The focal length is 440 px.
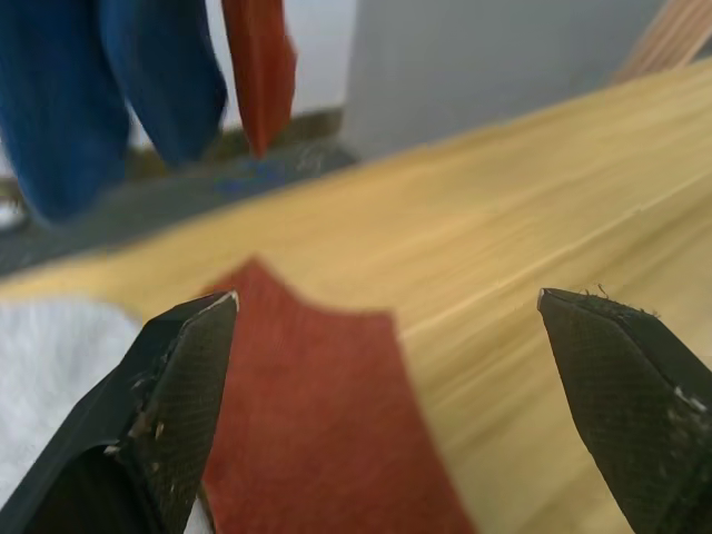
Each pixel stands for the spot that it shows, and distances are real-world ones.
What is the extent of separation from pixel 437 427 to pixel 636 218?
0.172m

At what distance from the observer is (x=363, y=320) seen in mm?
182

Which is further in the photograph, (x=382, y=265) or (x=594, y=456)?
(x=382, y=265)

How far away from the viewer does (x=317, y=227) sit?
209 mm

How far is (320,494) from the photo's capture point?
0.139m

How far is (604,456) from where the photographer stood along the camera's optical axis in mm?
79

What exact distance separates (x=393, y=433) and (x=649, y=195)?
8.29 inches

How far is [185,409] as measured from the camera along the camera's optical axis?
0.070m

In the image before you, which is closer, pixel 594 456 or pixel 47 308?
pixel 594 456

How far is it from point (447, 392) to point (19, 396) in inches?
5.88

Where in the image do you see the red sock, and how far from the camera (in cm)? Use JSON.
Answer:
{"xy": [323, 423], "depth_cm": 15.5}

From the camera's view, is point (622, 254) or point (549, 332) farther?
point (622, 254)

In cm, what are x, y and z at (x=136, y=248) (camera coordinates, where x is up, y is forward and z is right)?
(0.7, 18.9, -9.3)

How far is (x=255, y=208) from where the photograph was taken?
21.2 cm

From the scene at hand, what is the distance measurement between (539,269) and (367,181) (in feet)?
0.317

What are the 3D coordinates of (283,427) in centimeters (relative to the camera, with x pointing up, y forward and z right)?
(-5.7, 15.2, -2.4)

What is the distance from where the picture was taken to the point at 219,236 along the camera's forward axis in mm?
199

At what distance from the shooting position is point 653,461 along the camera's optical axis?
0.065 metres
